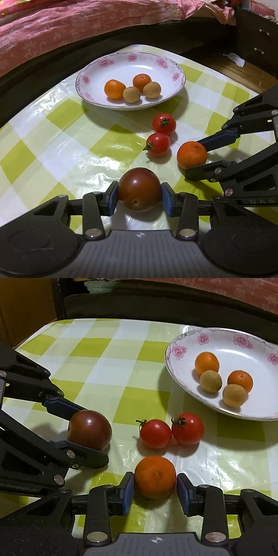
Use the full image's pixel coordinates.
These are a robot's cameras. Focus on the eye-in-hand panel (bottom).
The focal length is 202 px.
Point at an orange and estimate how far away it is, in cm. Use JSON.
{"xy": [155, 477], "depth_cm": 13.7}
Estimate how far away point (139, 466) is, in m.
0.145
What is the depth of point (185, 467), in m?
0.179
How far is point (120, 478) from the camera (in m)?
0.172
